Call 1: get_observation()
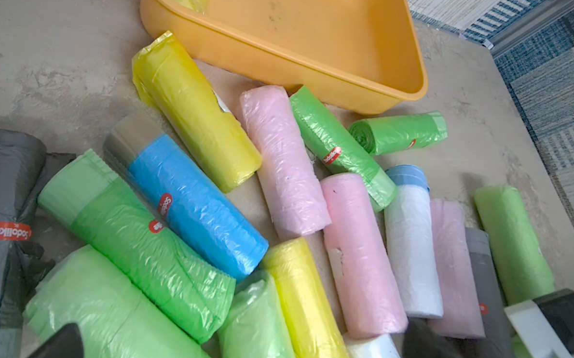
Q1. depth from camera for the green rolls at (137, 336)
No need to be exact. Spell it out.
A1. nineteen centimetres

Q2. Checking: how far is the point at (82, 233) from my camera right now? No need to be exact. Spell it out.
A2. twenty centimetres

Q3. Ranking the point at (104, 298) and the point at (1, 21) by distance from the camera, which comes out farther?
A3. the point at (1, 21)

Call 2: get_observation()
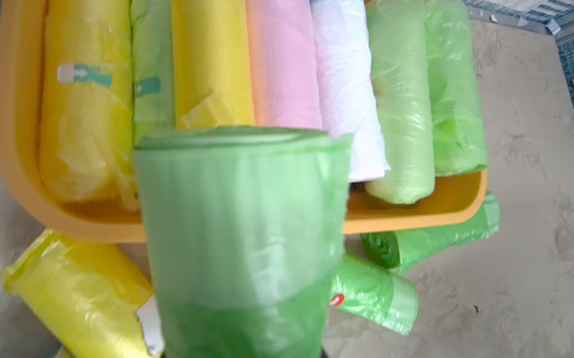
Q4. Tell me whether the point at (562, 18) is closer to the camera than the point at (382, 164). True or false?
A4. false

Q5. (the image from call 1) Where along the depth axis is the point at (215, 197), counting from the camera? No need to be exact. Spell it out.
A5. twenty-four centimetres

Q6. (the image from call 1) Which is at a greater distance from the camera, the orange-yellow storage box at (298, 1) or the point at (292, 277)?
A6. the orange-yellow storage box at (298, 1)

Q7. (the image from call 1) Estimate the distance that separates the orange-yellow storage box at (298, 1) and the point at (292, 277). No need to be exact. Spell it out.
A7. thirty-five centimetres

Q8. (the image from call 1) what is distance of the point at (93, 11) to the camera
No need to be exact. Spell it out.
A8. twenty-eight centimetres

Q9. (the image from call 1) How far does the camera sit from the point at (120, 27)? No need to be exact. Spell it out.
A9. twenty-nine centimetres

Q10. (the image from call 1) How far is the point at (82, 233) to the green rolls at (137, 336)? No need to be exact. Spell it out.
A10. seven centimetres

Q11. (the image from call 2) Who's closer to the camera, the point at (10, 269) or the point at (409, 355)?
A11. the point at (10, 269)

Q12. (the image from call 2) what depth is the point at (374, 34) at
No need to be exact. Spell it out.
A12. twenty-four centimetres

